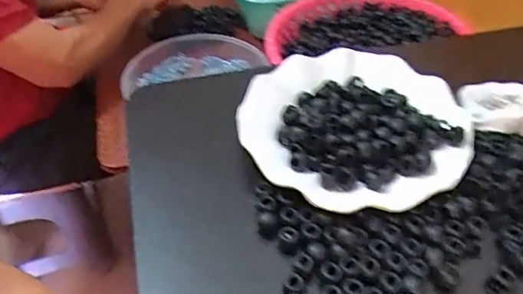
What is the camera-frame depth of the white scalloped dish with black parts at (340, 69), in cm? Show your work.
Opposite edges: (236, 130), (474, 130)
Actual size across the view ≈ 19.7 cm
Size in pixels = 474 − 236 = 238 px
Focal length ≈ 490 px
Depth = focal length × actual size / size in pixels = 490 × 19.7 / 238 = 40.6 cm
